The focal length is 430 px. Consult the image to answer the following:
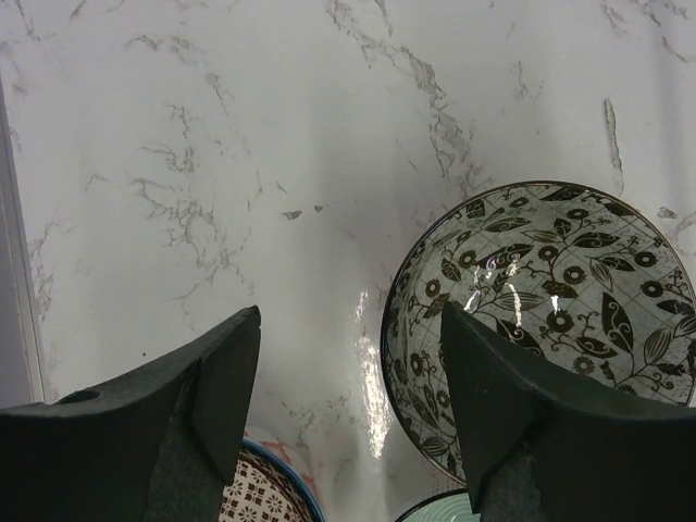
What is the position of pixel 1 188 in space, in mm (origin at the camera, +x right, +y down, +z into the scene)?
(-219, -46, 262)

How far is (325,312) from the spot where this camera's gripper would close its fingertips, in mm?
93

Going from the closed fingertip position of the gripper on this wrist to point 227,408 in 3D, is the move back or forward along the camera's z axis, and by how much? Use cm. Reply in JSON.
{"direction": "back", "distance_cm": 3.9}

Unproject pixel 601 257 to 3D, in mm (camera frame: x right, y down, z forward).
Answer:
(103, -2, 175)

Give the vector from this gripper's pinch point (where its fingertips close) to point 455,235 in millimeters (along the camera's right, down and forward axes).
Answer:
(42, -29, 22)

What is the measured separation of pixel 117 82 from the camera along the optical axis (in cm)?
24.7

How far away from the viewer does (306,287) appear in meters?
0.241

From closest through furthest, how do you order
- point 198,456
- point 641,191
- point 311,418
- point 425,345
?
point 198,456
point 425,345
point 641,191
point 311,418

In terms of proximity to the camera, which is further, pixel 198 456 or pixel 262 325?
pixel 262 325

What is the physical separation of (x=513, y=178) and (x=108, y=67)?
24.0 cm

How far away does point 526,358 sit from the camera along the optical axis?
0.316 ft

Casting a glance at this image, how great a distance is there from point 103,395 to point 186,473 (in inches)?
0.94

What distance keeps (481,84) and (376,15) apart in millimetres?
67

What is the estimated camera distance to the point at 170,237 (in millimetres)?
249

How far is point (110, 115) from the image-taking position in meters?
0.249

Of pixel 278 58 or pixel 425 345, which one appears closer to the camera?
pixel 425 345

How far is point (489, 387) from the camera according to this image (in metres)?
0.096

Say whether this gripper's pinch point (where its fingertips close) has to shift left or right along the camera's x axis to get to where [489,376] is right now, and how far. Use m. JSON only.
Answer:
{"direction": "right", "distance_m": 0.032}

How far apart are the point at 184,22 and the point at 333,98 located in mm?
98

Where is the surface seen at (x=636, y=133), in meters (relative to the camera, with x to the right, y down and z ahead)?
(0.143, -0.065, 0.213)

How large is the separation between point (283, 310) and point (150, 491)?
0.174m

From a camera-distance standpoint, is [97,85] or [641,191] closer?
[641,191]

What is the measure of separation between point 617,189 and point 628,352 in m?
0.087

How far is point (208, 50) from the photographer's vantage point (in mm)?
239

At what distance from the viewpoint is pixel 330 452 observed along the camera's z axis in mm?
246

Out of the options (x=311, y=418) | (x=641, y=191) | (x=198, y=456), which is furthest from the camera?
(x=311, y=418)

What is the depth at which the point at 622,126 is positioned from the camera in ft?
0.701
